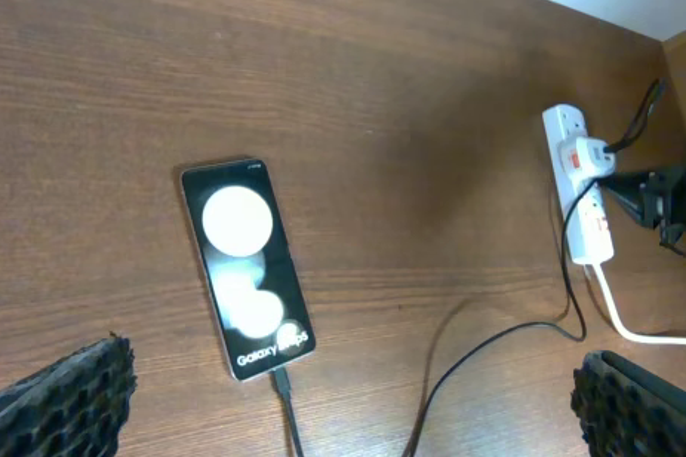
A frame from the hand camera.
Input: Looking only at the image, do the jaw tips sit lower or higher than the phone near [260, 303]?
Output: Lower
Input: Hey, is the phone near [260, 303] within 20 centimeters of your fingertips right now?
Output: No
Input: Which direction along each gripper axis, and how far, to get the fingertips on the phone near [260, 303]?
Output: Left by 8.1 centimeters / down by 16.4 centimeters / forward by 23.3 centimeters
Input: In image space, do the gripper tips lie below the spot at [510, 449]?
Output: No
